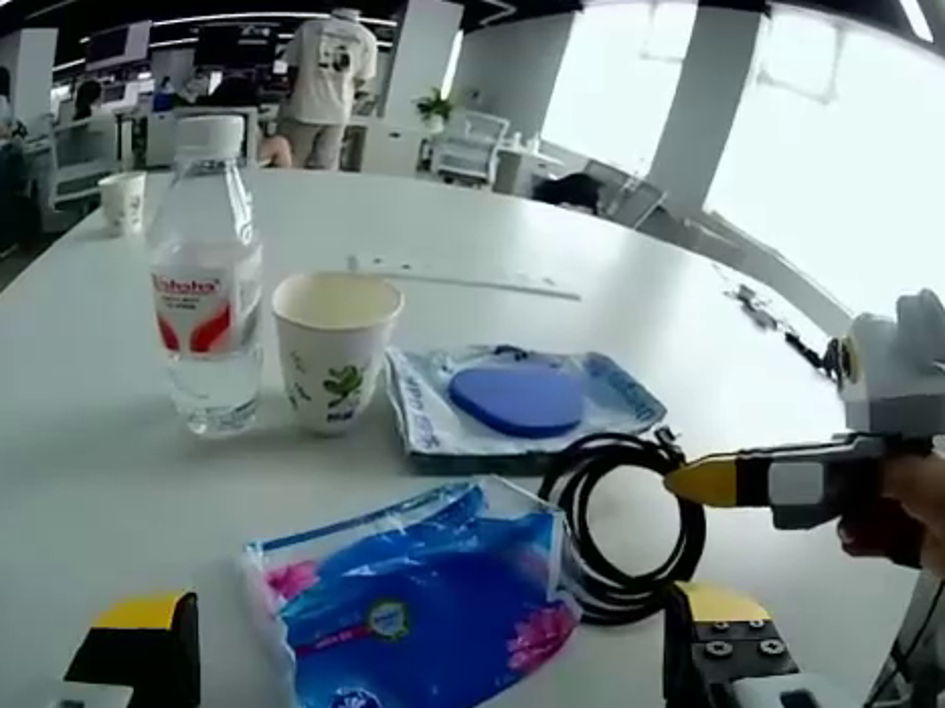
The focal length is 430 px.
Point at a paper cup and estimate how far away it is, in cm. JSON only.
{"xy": [347, 359], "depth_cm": 21.5}
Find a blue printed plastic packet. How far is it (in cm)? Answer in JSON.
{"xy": [405, 611], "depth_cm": 15.9}
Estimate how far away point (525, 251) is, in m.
0.614
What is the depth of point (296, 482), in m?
0.225
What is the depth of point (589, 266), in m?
0.644
